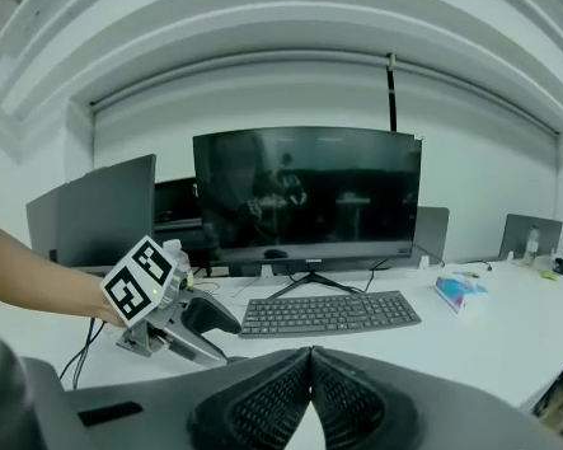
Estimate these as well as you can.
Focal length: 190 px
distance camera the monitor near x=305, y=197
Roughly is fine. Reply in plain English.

Its depth is about 494 mm.

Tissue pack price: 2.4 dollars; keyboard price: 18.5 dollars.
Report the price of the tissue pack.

The tissue pack's price is 2.4 dollars.

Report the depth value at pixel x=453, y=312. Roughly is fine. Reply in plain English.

347 mm or so.

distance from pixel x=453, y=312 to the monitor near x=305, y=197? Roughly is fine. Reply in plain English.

Somewhere around 503 mm.

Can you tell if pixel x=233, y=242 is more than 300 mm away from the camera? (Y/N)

Y

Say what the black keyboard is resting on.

The black keyboard is resting on a white desk.

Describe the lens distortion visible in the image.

The image has a strong wide-angle, fisheye look that makes straight lines curve.

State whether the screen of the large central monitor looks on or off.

The large central monitor's screen looks off, as it is dark and only shows reflections.

